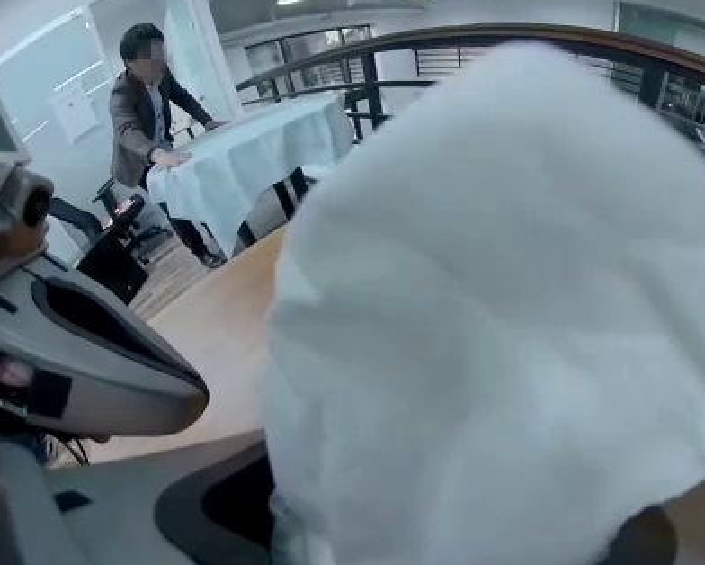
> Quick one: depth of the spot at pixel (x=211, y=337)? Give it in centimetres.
It's roughly 23.9 centimetres from the lens.
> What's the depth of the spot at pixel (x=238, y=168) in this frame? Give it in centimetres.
Roughly 100.0 centimetres from the viewpoint.
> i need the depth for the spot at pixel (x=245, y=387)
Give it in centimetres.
Estimated at 19.1 centimetres.
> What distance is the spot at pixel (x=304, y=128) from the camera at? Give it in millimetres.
1049 millimetres from the camera.
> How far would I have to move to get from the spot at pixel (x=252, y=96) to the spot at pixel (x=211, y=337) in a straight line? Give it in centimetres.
I'd say 391.9 centimetres.
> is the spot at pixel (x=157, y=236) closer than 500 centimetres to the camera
Yes.
